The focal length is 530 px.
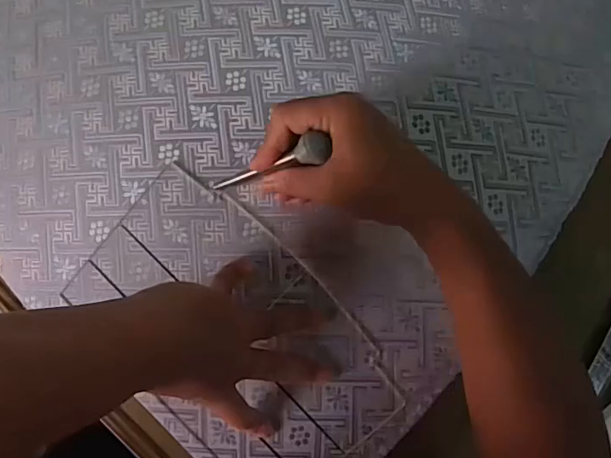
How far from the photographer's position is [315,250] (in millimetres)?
414

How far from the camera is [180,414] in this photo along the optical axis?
1.263 feet

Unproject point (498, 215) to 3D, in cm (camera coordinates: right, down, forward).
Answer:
(17.0, -1.4, 43.5)

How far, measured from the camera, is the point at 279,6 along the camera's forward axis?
0.435 m

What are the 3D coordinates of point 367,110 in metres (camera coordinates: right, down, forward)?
(0.043, -0.075, 0.331)

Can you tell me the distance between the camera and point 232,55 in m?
0.426

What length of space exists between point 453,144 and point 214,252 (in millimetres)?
224

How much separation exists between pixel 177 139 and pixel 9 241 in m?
0.166

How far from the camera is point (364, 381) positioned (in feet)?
1.335

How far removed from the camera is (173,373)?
0.289 m

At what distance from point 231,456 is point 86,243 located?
0.691ft

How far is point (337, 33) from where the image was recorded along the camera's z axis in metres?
0.438

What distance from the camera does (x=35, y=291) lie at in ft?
1.256

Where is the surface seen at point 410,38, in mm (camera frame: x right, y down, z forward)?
(105, -167, 446)

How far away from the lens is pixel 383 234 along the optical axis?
1.378 ft
